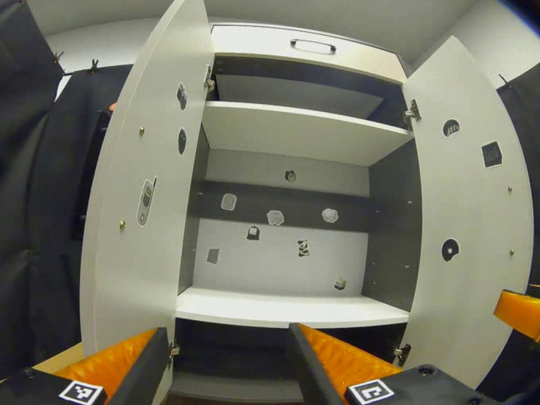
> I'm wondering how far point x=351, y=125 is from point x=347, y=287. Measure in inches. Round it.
19 inches
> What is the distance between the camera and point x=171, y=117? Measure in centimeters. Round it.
27 centimeters
